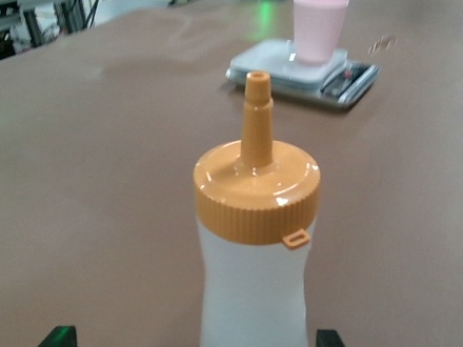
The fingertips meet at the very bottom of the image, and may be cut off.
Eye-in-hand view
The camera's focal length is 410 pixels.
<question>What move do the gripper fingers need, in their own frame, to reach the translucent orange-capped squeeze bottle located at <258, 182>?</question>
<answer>right 2.3cm / up 6.2cm / forward 0.2cm</answer>
